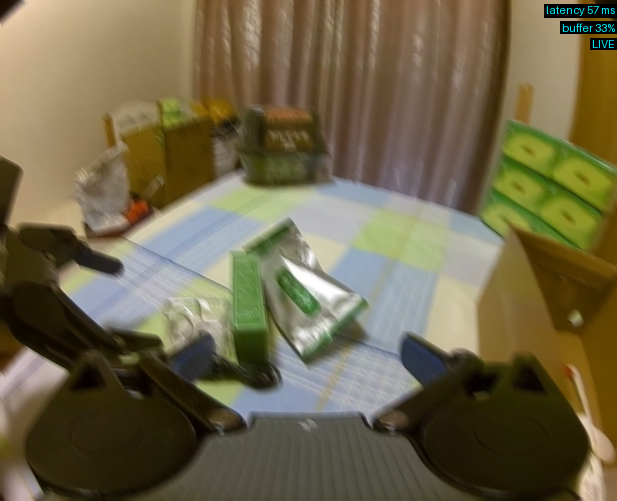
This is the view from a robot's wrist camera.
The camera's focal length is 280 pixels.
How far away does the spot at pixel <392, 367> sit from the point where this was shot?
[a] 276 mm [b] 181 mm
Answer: a
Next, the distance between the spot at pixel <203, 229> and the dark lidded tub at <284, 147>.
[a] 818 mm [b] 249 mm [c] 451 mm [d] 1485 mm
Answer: b
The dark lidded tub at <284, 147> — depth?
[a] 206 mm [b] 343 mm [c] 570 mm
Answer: c
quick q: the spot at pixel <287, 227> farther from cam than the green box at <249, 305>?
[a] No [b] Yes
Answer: b
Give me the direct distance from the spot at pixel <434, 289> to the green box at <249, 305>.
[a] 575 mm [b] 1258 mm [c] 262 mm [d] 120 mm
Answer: c
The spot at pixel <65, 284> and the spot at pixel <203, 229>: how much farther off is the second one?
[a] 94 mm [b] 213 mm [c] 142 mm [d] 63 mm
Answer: c
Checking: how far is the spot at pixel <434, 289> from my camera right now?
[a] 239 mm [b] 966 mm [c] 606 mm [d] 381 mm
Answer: d
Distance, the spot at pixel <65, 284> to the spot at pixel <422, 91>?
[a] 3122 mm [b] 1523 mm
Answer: b
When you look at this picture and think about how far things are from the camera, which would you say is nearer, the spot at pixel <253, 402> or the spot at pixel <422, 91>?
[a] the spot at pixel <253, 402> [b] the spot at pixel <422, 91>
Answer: a
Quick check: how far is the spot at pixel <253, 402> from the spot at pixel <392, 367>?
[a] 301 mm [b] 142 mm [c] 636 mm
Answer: b
